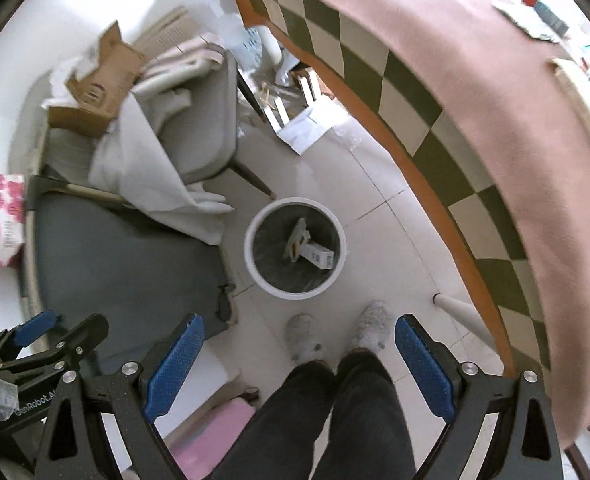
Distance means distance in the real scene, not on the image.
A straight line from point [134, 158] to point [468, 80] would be 54.7 centimetres long.
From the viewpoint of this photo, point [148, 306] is 50.9 centimetres away.
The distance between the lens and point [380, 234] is 82.3 centimetres.
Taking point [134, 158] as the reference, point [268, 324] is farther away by 46.0 centimetres.
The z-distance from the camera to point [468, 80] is 11.8 centimetres.
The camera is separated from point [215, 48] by 42.6 centimetres.
